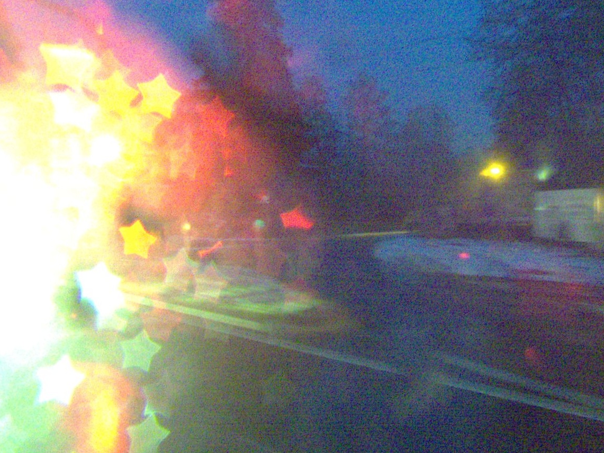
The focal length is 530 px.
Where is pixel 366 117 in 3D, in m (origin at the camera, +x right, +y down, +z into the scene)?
(8.62, -14.23, 69.86)

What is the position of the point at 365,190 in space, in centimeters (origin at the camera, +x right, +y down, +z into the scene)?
(753, -410, 6201)

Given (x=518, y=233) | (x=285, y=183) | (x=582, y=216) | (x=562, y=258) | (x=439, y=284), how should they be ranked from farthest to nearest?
(x=285, y=183) > (x=518, y=233) > (x=582, y=216) > (x=562, y=258) > (x=439, y=284)

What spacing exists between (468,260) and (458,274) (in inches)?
103

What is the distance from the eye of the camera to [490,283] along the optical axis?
11182 millimetres

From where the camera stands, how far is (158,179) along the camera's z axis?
4111 cm

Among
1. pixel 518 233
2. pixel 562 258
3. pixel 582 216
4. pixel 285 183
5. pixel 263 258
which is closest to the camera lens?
pixel 562 258

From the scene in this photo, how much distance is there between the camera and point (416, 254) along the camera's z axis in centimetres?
1786

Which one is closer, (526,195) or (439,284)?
(439,284)

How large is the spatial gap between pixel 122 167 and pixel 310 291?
31634mm

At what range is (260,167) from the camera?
1636 inches

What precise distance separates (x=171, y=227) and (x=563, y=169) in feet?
86.8

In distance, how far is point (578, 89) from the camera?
23717 mm

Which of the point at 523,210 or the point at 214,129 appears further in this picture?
the point at 214,129

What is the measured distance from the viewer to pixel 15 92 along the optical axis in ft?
212

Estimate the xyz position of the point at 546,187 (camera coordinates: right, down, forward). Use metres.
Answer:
(8.36, -1.32, 17.76)

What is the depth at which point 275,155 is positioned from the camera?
39.3 metres

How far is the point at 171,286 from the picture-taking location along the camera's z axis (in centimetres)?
1001

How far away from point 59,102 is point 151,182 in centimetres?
2702

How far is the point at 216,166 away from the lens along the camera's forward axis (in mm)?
38167

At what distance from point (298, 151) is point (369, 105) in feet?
112

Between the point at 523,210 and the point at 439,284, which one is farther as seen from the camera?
the point at 523,210

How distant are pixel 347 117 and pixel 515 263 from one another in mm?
60597
